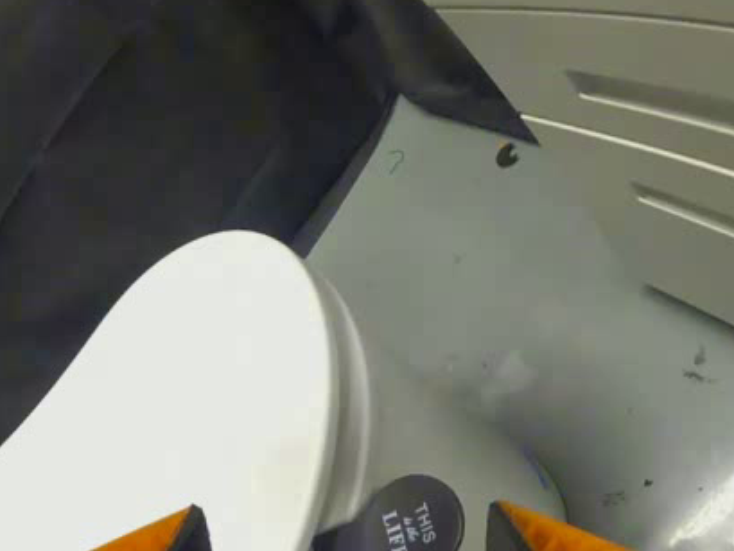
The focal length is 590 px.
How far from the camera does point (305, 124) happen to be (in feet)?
3.745

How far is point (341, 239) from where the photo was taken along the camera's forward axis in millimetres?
1113

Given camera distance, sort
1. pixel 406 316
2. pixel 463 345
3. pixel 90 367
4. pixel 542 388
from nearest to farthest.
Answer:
pixel 90 367, pixel 542 388, pixel 463 345, pixel 406 316

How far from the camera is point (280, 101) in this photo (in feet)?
3.610

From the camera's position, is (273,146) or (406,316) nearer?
(406,316)

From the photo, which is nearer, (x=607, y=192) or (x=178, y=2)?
(x=607, y=192)

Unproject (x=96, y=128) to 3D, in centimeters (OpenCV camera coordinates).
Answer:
(-48.4, -30.2, 94.4)

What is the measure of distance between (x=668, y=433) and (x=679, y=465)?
41 millimetres

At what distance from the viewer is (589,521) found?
52.6 cm

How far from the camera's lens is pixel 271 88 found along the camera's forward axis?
1.084 meters

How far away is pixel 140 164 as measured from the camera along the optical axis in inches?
39.55

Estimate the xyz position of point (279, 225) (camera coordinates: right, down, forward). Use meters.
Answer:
(-0.177, -0.116, 1.175)

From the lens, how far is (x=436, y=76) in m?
1.052

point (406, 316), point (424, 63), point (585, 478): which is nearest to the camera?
point (585, 478)

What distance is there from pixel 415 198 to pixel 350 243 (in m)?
0.163

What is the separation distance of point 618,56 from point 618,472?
47.4 centimetres

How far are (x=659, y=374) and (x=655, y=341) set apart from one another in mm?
42

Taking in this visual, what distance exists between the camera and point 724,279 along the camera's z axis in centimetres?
38.9

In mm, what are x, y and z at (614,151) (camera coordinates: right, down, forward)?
(155, -89, 339)

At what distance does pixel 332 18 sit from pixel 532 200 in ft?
2.031

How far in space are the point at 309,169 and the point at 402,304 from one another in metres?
0.436

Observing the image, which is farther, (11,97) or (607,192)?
(11,97)

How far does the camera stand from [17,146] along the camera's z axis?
0.882 metres
